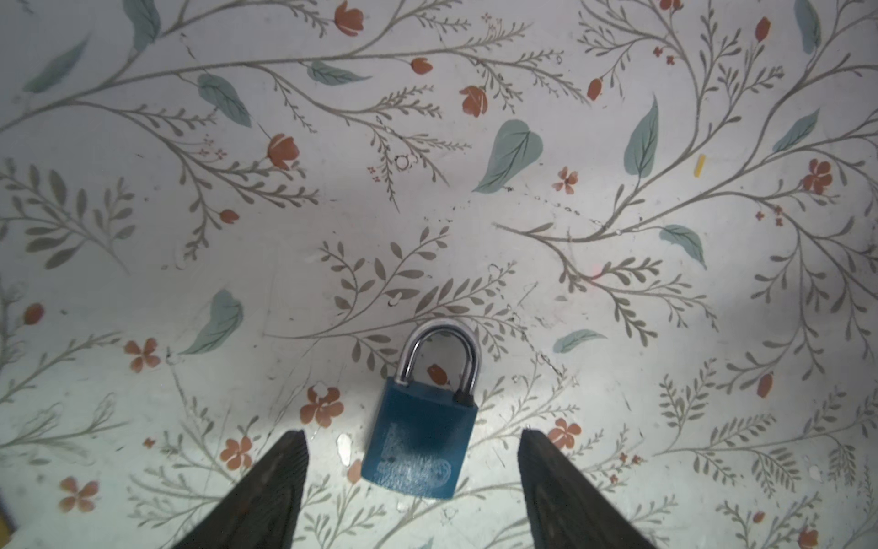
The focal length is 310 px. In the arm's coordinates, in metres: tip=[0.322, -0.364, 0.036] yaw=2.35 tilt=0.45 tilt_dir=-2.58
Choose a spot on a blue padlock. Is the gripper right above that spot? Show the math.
Blue padlock: at (417, 452)
Going straight down, the gripper lands at: (405, 418)
Gap right in the picture ≈ 0.004 m
Gap up in the picture ≈ -0.013 m
Picture right, in the arm's axes = (cos(yaw), sin(yaw)) = (cos(2.35), sin(2.35)) = (-0.703, 0.711)
Picture up, in the arm's axes = (-sin(yaw), cos(yaw)) = (-0.711, -0.703)
Move = gap right × picture right + gap up × picture up = 0.004 × (-0.703, 0.711) + (-0.013) × (-0.711, -0.703) = (0.006, 0.012) m
Target = tip + move = (0.322, -0.364) + (0.006, 0.012) = (0.328, -0.352) m
Length of the move = √(0.006² + 0.012²) = 0.013 m
Lined up (within 0.02 m)? 0.013 < 0.02, so yes
